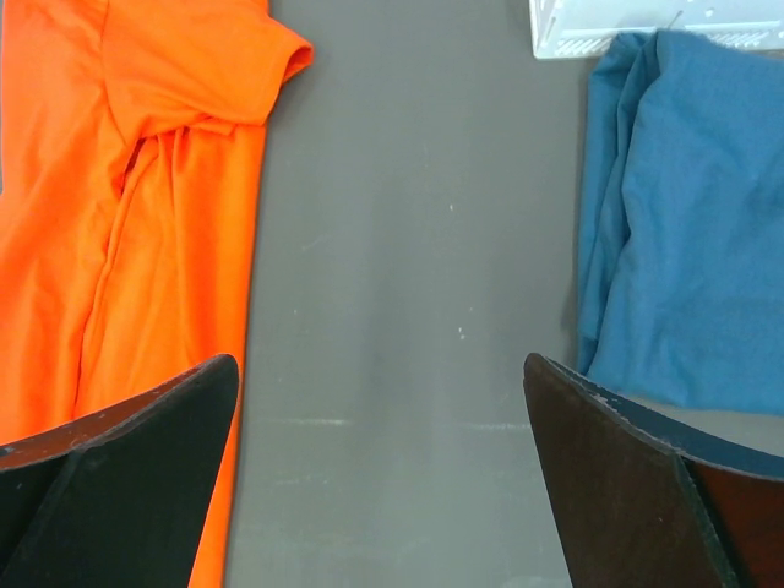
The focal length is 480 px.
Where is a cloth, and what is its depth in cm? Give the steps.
Location: (681, 244)
Edges: (681, 33), (681, 406)
Size in the image = 406 - 33 = 373 px
Physical size ≈ 21.4 cm
Distance from the camera = focal length · physical size / size in the image = 480 · 21.4 / 373 = 27.5 cm
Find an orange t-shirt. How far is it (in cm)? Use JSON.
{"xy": [137, 101], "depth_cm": 31.9}
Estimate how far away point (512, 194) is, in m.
0.33
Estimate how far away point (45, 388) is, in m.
0.30
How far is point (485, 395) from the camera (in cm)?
30.5
